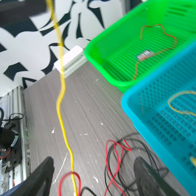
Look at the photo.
Measured along the approach axis, the fingertips are short of the white box at (69, 59) by 43.3 cm.
The lateral correction needed for the white box at (69, 59) is to the left.
